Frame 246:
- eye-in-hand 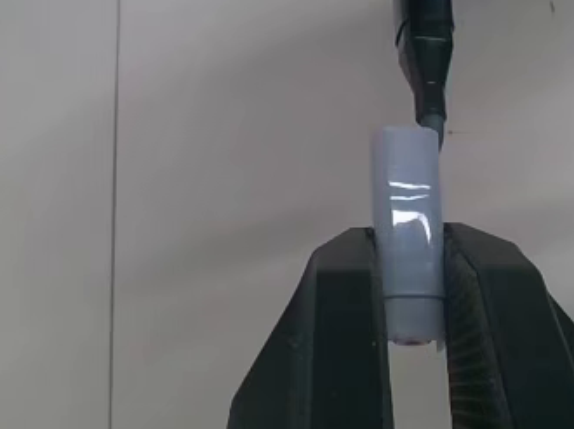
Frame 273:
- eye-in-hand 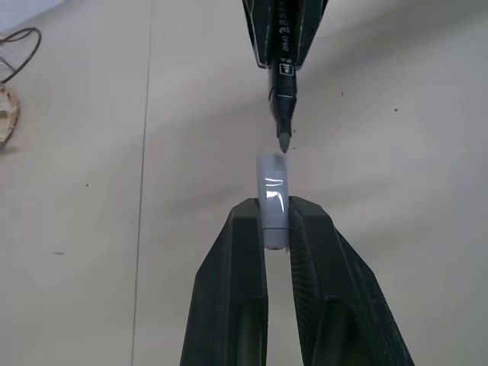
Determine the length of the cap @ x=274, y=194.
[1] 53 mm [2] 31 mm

2

